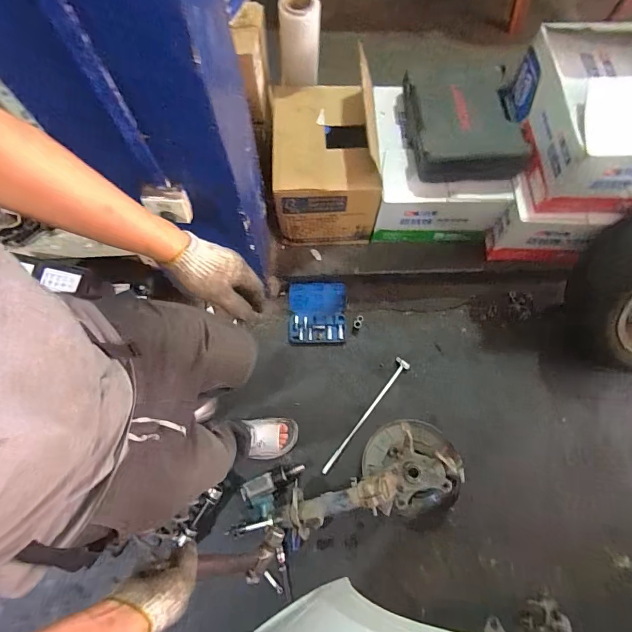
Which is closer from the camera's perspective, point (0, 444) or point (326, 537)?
point (0, 444)

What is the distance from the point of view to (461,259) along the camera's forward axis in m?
1.479

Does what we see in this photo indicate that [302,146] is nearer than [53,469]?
No

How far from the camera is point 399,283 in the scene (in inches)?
58.64

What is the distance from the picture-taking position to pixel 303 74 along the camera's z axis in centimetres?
141.2

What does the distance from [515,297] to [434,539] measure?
3.017 feet

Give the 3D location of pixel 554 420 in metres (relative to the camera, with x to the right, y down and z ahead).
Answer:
(0.917, 0.403, 1.518)

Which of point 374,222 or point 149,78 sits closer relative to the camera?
point 149,78

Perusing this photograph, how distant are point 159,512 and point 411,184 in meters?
1.137

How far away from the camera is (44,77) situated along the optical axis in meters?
0.594

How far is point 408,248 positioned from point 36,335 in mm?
1289

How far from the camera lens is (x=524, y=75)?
124.6 cm

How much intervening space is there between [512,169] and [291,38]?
798 mm

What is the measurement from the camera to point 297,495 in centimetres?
121.7

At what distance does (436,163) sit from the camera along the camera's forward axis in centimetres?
126.2

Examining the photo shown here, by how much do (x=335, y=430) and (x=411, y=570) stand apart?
469mm

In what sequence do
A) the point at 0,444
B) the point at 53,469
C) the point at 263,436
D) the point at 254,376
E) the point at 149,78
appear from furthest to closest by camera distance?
1. the point at 254,376
2. the point at 263,436
3. the point at 149,78
4. the point at 53,469
5. the point at 0,444

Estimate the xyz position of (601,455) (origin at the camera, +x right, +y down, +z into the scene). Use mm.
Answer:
(1078, 527, 1488)

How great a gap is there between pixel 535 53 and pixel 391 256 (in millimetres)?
751

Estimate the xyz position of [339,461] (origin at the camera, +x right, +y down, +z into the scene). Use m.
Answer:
(0.079, 0.493, 1.332)

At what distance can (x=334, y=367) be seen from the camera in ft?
4.825

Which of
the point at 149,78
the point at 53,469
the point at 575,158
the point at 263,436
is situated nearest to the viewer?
the point at 53,469

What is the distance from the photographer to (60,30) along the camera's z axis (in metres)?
0.538
